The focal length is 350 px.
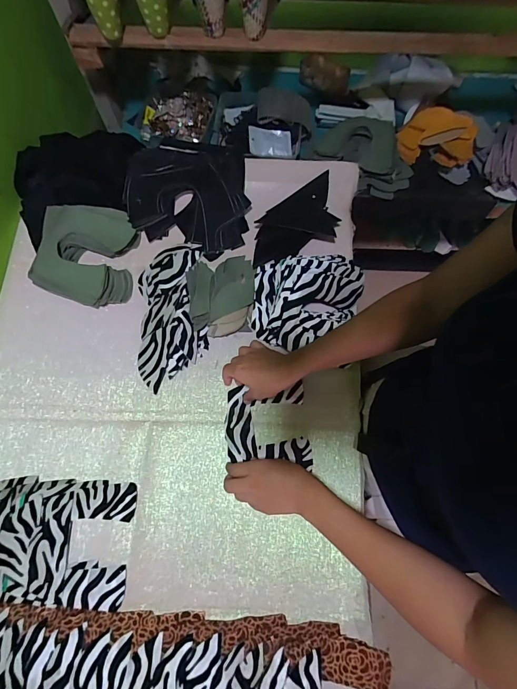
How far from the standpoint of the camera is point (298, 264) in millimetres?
569

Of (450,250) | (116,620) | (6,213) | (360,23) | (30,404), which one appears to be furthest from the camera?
(450,250)

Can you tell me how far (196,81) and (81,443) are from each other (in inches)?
38.50

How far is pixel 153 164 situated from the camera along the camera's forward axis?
645mm

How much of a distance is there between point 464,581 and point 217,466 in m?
0.324

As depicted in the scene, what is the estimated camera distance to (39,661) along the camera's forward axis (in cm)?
44.2

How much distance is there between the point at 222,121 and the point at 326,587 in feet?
3.185

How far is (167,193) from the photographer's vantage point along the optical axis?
65.3 centimetres

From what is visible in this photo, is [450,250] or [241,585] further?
[450,250]

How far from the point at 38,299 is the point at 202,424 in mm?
361

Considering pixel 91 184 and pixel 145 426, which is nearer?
pixel 145 426

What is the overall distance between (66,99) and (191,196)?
419 millimetres

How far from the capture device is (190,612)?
46.8cm

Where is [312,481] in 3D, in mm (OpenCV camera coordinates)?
(67, 170, 436)

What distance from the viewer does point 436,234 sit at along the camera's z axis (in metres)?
1.200

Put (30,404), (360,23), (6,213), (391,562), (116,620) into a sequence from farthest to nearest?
(360,23) → (6,213) → (30,404) → (116,620) → (391,562)

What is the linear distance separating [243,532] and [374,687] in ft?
0.780

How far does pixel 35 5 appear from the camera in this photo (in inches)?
26.51

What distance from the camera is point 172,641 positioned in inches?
17.89

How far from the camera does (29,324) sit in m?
0.595

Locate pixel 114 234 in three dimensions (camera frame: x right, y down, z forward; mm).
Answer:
(-252, -192, 617)

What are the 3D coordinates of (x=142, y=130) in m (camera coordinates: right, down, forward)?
(-0.267, -0.496, 0.816)

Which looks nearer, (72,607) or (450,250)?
(72,607)
